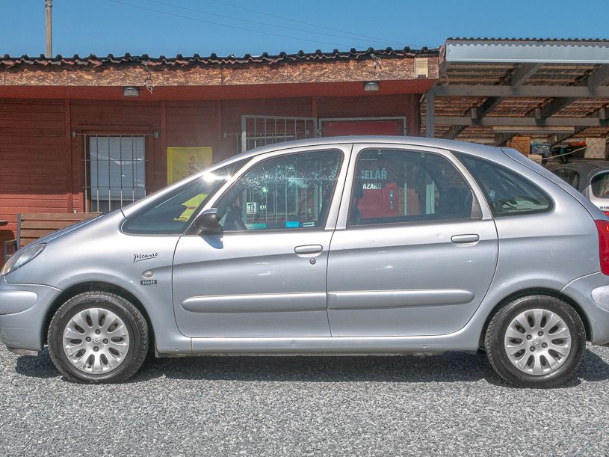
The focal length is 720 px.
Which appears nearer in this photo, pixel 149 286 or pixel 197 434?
pixel 197 434

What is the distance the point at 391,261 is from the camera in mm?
4681

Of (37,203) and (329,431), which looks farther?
(37,203)

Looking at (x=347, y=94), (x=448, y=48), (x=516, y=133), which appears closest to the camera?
(x=448, y=48)

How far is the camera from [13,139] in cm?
1046

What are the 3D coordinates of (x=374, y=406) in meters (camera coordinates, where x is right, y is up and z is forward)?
(0.43, -1.10, 4.46)

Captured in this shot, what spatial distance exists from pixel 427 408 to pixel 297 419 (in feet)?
2.69

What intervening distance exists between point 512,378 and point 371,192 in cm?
154

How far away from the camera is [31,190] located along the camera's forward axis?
34.5 feet

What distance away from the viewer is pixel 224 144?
1054 cm

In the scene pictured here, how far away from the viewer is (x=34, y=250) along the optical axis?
4.94 metres

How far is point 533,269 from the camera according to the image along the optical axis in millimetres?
4665

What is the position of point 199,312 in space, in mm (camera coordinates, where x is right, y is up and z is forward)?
(-694, -552, 4754)

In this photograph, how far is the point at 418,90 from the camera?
9.77m

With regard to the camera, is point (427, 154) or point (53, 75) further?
point (53, 75)

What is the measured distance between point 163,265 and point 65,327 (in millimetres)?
791

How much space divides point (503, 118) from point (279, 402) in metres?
10.1

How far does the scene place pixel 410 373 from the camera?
5290 millimetres

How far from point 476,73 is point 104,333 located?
7.11 m

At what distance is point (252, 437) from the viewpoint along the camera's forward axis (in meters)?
3.91

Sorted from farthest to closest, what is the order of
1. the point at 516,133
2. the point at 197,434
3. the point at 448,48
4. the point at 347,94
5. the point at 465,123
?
the point at 516,133, the point at 465,123, the point at 347,94, the point at 448,48, the point at 197,434

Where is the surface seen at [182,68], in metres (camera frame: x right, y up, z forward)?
(-1.50, 1.97, 8.94)

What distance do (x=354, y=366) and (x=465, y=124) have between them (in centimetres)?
850
